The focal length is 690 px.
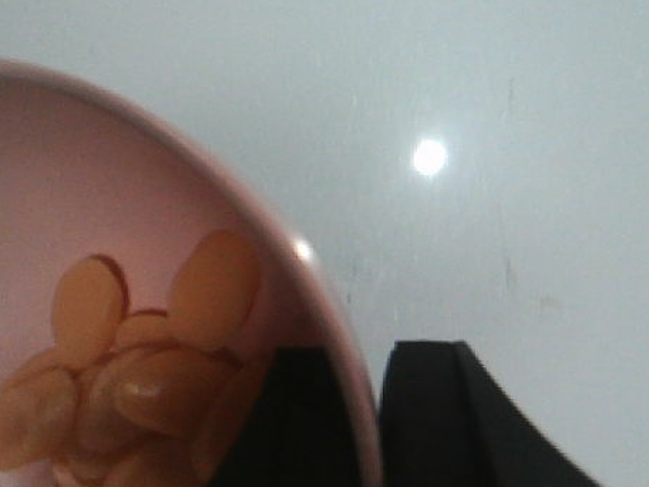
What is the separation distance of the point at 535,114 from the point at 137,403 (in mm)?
275

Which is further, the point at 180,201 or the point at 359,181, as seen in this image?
the point at 359,181

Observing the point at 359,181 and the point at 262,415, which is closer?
the point at 262,415

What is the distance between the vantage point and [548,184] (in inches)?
13.41

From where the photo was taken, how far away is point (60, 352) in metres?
0.154

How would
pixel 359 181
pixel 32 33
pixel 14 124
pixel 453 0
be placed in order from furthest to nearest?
pixel 32 33, pixel 453 0, pixel 359 181, pixel 14 124

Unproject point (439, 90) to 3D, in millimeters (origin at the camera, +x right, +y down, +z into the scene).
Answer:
(62, -83, 370)

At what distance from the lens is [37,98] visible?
0.129 metres

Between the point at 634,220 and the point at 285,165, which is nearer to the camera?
the point at 634,220

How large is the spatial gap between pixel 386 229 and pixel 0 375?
214 mm

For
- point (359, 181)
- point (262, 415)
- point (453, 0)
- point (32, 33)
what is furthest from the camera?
point (32, 33)

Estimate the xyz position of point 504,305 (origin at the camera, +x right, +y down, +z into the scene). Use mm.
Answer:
(83, 29, 320)

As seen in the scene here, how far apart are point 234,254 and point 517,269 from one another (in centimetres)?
21.8

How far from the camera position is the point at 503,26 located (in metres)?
0.380

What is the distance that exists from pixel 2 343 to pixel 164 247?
43 mm

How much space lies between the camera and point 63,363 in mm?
155

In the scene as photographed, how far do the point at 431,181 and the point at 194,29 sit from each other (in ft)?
0.556

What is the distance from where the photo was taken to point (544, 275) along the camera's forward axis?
32.3cm

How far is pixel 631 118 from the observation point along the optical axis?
1.143 feet

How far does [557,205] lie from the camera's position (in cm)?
33.6

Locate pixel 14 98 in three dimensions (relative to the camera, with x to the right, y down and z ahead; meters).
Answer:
(-0.055, -0.026, 0.128)

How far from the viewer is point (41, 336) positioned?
156mm

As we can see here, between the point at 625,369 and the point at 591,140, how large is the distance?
116 millimetres
